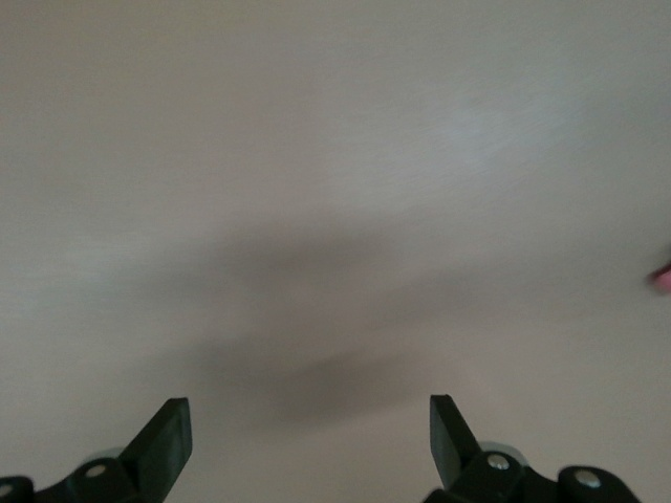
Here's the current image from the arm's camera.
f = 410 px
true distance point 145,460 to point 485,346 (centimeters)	19.6
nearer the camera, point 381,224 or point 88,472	point 88,472
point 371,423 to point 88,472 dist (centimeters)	18.3
